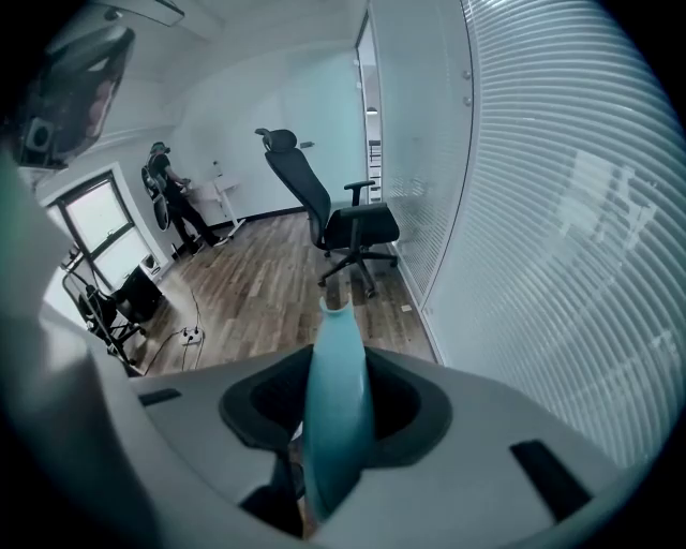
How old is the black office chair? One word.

Unknown

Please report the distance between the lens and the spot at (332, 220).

1.22 metres

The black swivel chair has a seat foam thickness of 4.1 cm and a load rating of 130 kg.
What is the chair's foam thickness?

The chair's seat foam is 4.1 cm thick.

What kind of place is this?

An office-like room.

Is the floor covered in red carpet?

No, it's wood-look flooring.

